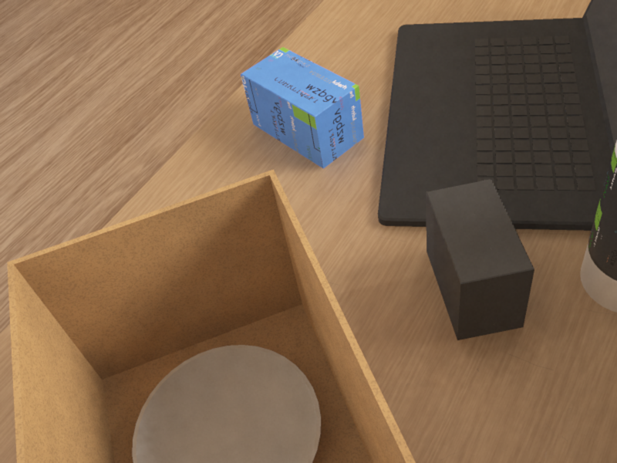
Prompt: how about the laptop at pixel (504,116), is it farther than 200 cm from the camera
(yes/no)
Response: No

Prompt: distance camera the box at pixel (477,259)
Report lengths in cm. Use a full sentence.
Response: The camera sees the box at pixel (477,259) at a depth of 51.7 cm.

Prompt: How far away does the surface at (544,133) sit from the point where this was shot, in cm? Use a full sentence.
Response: The surface at (544,133) has a depth from the camera of 70.0 cm.

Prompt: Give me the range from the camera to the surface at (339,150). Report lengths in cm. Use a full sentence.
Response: The image puts the surface at (339,150) at a depth of 73.3 cm.

